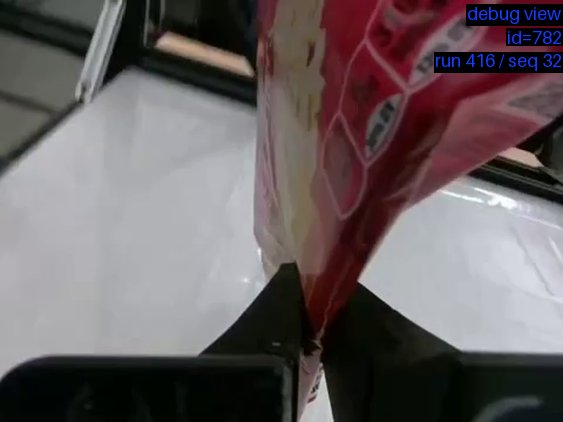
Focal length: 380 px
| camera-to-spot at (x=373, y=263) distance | 36.8 cm. |
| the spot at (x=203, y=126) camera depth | 45.8 cm. |
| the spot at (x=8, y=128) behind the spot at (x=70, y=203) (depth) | 130.9 cm. |
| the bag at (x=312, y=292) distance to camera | 8.8 cm. |
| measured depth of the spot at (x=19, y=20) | 50.6 cm. |
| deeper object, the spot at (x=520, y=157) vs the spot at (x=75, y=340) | The spot at (x=520, y=157). |
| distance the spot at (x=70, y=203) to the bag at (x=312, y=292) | 28.5 cm. |
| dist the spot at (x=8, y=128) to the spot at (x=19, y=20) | 139.7 cm. |
